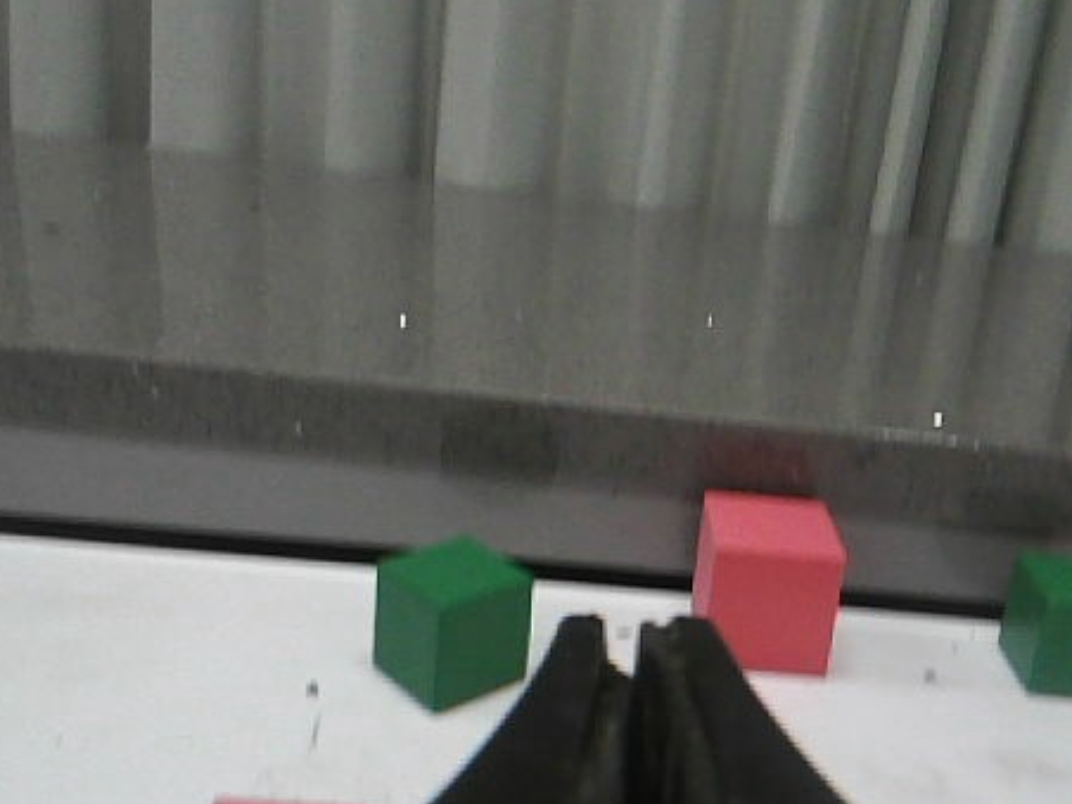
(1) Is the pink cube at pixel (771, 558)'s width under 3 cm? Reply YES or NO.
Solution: NO
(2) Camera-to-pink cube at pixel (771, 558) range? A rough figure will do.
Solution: 51 cm
